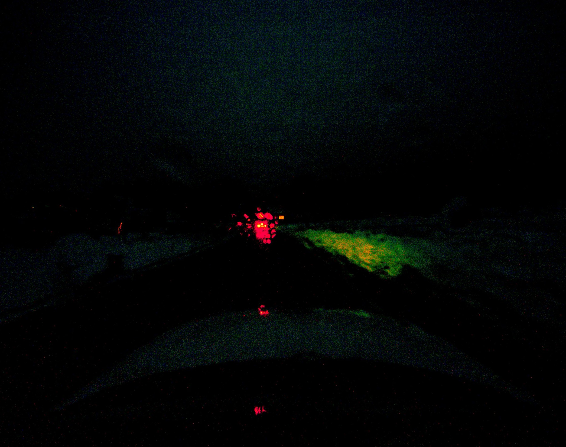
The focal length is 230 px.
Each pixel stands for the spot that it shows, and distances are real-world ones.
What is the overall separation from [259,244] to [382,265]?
1238 cm

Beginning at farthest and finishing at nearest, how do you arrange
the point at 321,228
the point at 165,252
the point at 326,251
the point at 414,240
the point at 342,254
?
the point at 165,252 > the point at 321,228 > the point at 326,251 > the point at 342,254 > the point at 414,240

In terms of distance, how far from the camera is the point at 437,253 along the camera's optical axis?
486cm

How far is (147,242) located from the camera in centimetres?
4153

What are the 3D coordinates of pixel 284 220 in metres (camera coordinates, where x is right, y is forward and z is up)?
(0.37, 41.00, 0.49)

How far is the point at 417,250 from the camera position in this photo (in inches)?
220

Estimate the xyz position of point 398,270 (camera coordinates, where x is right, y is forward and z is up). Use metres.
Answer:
(2.63, 5.03, -1.05)

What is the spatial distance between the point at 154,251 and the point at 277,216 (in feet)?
65.4

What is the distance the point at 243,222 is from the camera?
73.5 meters

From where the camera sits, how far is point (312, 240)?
16003 mm

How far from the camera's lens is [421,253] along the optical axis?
212 inches

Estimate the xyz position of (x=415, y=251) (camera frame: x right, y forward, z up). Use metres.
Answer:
(3.35, 5.58, -0.70)

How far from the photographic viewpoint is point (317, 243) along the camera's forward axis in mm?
14105

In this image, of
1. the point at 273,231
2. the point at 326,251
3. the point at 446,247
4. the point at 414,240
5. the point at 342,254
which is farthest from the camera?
the point at 273,231

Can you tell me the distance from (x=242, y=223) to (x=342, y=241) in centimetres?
5544

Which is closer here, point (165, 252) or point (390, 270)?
point (390, 270)

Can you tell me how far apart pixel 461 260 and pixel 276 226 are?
123 feet

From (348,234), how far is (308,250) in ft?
8.02

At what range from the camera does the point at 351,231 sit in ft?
40.4

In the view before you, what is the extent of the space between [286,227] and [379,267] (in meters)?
35.2

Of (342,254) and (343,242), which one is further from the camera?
(343,242)

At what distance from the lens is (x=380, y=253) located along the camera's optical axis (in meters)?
6.73
